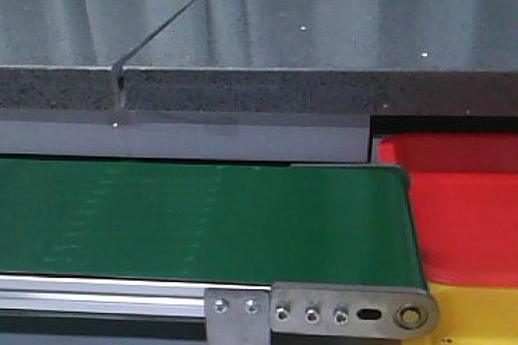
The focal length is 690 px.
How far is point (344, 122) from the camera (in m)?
0.61
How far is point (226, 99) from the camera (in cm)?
60.1
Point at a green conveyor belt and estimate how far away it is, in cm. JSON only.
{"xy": [108, 218], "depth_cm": 40.6}
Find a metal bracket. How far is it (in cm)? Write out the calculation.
Pixel: (238, 314)
Edges: (209, 342), (270, 340)
Span in the image = √((270 - 209)² + (342 - 340)²) = 61 px
Real span ≈ 3.2 cm
Distance = focal length · real span / span in the image = 690 · 3.2 / 61 = 36.2 cm
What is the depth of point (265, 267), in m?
0.35
